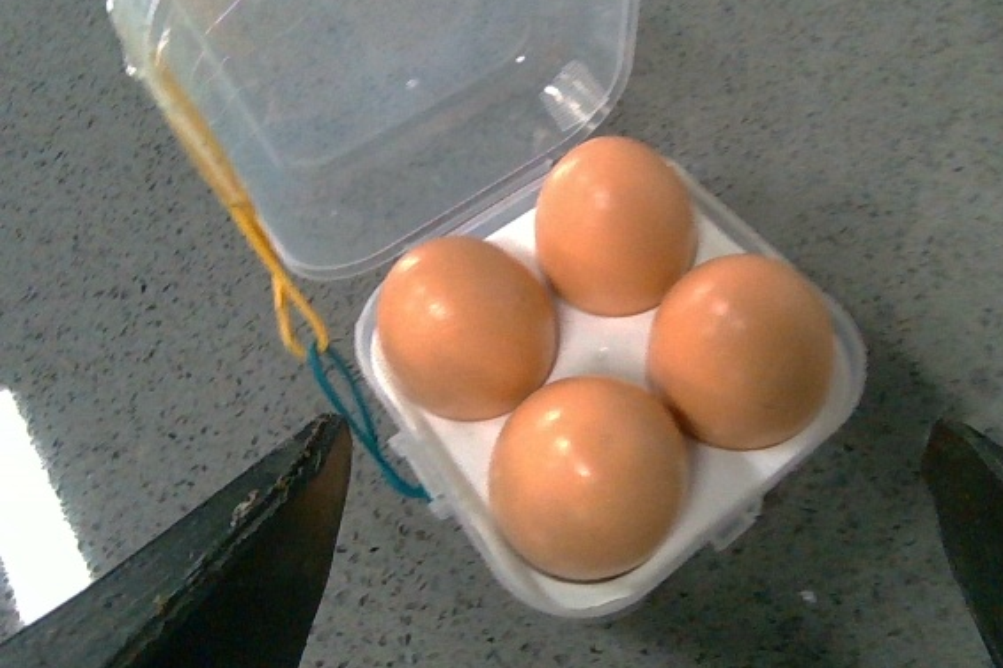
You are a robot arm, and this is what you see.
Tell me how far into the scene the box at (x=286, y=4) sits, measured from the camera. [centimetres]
approximately 13.3 cm

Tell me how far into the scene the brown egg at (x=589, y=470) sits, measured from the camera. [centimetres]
approximately 13.2 cm

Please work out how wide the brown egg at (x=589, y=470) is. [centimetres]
approximately 3.8 cm

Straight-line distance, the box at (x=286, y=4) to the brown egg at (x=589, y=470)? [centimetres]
approximately 10.5 cm

